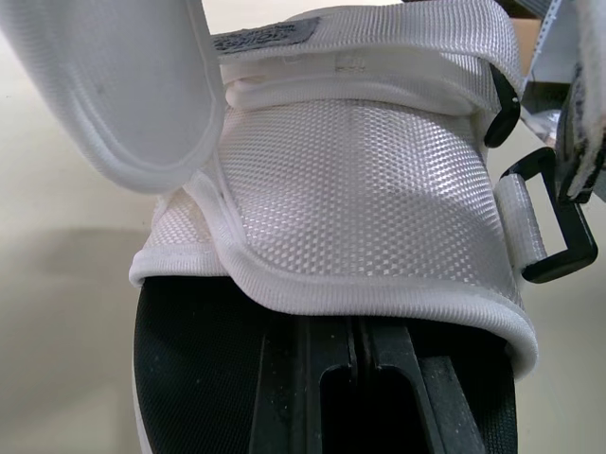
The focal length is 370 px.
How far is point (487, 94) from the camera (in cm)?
9.6
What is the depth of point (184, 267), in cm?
8.1
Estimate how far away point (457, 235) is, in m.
0.07
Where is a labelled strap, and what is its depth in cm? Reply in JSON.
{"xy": [521, 226], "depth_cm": 8.7}
